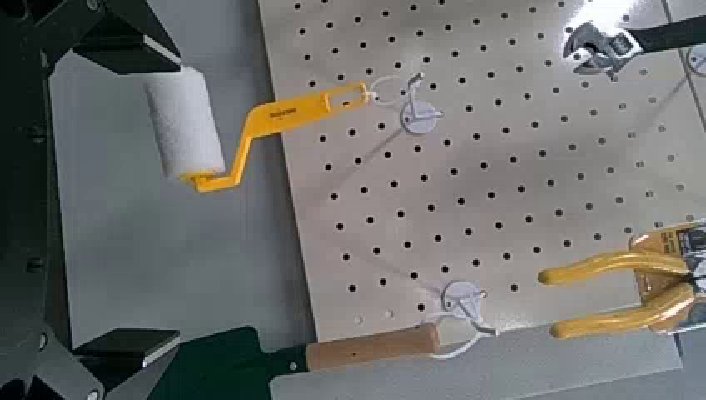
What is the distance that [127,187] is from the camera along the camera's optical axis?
1.273 feet

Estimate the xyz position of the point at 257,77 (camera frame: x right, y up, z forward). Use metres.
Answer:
(-0.107, 0.137, 0.394)

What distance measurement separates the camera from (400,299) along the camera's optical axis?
329 millimetres

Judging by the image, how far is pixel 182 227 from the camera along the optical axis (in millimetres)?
379

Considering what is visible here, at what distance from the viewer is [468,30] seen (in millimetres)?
359

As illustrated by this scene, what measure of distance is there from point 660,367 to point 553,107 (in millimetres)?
267

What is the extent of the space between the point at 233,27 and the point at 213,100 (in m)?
0.088

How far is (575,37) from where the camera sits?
0.270 m

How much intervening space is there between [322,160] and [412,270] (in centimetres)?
13.4

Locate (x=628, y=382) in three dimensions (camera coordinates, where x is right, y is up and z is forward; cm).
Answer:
(26.7, -17.6, 34.8)

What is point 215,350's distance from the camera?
244 mm

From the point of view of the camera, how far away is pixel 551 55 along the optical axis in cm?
35.2

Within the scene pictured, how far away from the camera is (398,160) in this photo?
0.345 meters

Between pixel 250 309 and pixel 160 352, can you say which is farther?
pixel 250 309

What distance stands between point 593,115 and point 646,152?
5.9 cm

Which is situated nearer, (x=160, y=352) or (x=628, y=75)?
(x=160, y=352)

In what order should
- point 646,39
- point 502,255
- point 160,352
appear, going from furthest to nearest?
point 502,255 → point 646,39 → point 160,352

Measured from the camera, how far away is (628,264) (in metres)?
0.242

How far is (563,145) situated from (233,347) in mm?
334

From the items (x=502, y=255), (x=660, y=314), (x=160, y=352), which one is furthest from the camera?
(x=502, y=255)

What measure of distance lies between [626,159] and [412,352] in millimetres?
278

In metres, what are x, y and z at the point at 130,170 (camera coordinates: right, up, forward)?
(-0.244, 0.034, 0.390)

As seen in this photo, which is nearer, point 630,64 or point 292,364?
point 292,364
